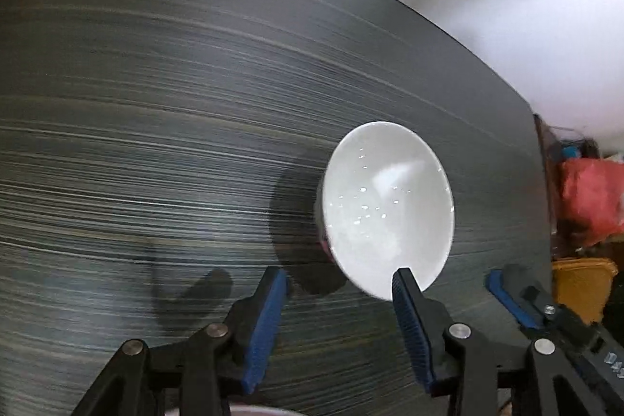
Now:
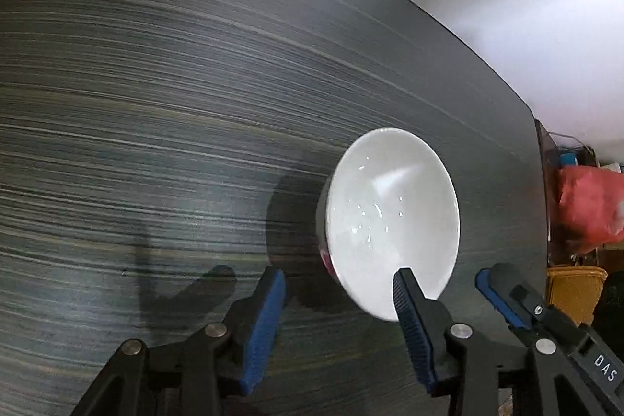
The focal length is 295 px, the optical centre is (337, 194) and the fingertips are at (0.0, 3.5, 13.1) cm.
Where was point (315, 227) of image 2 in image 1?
[315, 219]
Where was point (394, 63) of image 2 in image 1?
[392, 64]
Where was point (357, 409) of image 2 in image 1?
[364, 394]
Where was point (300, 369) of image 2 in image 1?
[305, 354]
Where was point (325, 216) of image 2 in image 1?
[322, 210]
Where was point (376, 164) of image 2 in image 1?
[371, 158]
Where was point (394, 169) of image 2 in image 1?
[389, 163]
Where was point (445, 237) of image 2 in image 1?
[442, 232]
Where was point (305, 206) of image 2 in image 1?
[307, 198]
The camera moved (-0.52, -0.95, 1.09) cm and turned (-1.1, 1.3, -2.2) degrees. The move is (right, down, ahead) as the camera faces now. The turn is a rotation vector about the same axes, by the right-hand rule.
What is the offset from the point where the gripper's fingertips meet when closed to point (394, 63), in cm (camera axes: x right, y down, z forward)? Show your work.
Match in image 1: (392, 64)
Lens distortion: small
Without the rotation = (392, 64) rotated by (1.1, -1.3, 2.2) degrees = (391, 60)
Parallax in x = 391 - 394 = -3 px, too small to triangulate
Estimated depth ≈ 25.8 cm
Right of the camera ≈ 5.4 cm
Down from the camera ≈ -12.5 cm
From the fingertips = (right, down, depth) - fingertips = (5.4, -12.5, 25.8) - (0.0, 3.5, 13.1) = (5.4, -16.0, 12.7) cm
Between the fingers? no
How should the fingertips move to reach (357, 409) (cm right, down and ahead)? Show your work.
Match in image 1: (364, 394)
Lens distortion: too large to triangulate
Estimated depth ≈ 17.8 cm
Right of the camera ≈ 1.5 cm
Down from the camera ≈ 16.1 cm
From the fingertips = (right, down, depth) - fingertips = (1.5, 16.1, 17.8) - (0.0, 3.5, 13.1) = (1.5, 12.6, 4.7) cm
Between the fingers? no
